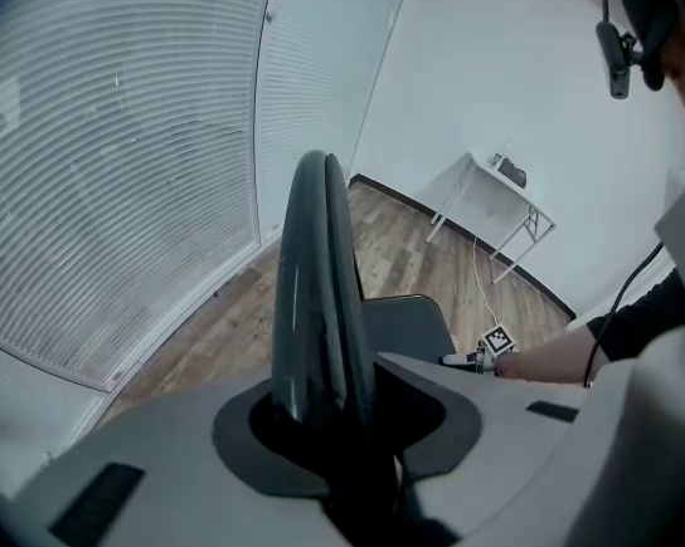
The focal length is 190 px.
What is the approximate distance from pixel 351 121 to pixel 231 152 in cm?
100.4

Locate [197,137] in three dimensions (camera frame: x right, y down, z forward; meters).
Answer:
(-0.465, -0.427, 0.428)

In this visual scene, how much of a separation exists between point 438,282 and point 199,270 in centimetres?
147.8

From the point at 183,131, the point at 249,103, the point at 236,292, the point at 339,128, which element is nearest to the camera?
the point at 183,131

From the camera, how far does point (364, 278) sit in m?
1.15

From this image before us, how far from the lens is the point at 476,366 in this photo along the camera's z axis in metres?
0.38

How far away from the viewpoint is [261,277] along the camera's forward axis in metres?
0.99

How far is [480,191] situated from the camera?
4.687 ft

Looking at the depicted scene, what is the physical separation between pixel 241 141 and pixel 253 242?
1.870ft

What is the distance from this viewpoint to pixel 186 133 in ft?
1.28

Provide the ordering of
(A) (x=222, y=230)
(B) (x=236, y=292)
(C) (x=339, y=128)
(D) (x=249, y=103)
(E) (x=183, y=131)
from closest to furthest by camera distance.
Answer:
(E) (x=183, y=131) < (D) (x=249, y=103) < (A) (x=222, y=230) < (B) (x=236, y=292) < (C) (x=339, y=128)

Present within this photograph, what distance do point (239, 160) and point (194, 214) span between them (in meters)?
0.28

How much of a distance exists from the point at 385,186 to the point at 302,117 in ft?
4.17

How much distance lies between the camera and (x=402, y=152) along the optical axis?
1.52 metres

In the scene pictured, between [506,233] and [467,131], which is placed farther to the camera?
[506,233]

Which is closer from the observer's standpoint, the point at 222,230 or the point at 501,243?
the point at 222,230

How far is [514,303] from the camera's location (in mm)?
1414

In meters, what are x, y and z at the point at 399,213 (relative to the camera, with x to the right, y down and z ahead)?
(0.553, -0.580, 1.730)

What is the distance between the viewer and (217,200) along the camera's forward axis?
25.89 inches

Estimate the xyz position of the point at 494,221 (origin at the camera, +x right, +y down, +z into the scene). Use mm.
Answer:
(1486, -488, 1527)

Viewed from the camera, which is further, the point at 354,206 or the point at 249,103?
the point at 354,206

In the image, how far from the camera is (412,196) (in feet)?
5.83

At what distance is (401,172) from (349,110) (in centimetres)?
83.3
